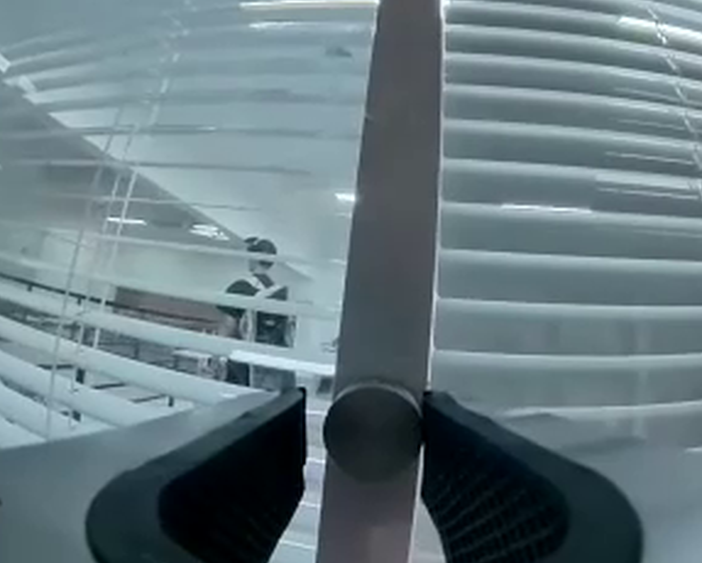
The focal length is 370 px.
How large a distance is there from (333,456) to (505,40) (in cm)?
19.6

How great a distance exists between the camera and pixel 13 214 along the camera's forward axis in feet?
0.651

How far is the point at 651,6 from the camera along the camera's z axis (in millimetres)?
143

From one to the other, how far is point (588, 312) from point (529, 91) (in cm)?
10.1

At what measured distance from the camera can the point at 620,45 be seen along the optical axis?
14.3cm

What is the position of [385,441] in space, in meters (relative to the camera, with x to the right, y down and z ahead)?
(0.011, 0.053, 0.121)

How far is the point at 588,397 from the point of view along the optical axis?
13.0 centimetres

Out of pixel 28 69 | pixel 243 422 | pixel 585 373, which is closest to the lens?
pixel 243 422

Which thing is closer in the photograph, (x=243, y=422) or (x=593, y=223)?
(x=243, y=422)

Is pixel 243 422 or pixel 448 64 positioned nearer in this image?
pixel 243 422

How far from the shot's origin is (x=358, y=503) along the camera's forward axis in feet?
0.417

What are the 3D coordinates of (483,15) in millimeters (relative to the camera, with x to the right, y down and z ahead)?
(69, -134, 152)

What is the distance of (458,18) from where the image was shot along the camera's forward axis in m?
0.153

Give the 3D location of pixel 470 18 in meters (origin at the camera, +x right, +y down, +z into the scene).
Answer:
(0.062, -0.131, 0.152)

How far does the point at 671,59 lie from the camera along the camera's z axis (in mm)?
138

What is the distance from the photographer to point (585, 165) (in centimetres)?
14.0

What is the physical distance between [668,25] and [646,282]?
0.517ft

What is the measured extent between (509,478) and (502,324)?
71 millimetres

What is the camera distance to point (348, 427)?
121 millimetres

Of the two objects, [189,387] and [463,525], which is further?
[189,387]

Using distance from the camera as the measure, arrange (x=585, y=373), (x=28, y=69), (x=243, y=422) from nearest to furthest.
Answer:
(x=243, y=422)
(x=585, y=373)
(x=28, y=69)

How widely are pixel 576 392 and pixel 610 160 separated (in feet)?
0.332

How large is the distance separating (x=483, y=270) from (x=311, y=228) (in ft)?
0.254
